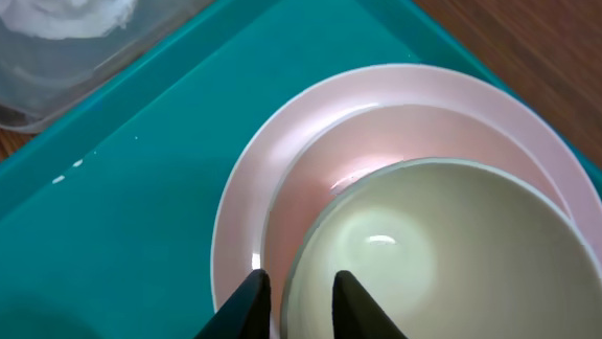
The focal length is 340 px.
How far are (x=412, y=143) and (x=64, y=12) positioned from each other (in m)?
0.190

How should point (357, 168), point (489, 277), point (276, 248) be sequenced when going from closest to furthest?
point (489, 277)
point (276, 248)
point (357, 168)

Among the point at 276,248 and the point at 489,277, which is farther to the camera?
the point at 276,248

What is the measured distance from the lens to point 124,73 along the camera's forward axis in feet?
0.568

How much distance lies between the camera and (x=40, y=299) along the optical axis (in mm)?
161

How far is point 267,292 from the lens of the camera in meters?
0.088

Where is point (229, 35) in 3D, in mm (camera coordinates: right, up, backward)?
(-41, 77, -193)

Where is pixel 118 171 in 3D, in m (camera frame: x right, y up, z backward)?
(-0.095, -0.001, -0.176)

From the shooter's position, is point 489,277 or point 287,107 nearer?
point 489,277

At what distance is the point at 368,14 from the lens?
7.99 inches

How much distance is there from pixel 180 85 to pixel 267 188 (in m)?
0.080

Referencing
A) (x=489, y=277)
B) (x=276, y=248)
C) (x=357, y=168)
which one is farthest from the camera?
(x=357, y=168)

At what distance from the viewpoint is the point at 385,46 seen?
0.199 metres

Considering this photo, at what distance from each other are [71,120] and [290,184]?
0.371 feet

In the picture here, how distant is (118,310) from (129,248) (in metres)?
0.029

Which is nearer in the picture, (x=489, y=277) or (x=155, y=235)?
(x=489, y=277)

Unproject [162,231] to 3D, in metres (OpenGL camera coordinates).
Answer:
(-0.070, -0.031, -0.171)

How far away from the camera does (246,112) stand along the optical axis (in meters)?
0.186

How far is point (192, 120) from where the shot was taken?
18.4cm

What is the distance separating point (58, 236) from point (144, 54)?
10.2 cm

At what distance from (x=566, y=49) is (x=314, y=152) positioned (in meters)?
0.179

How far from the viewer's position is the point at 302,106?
16.7 cm

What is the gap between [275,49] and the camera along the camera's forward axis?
19.6 centimetres
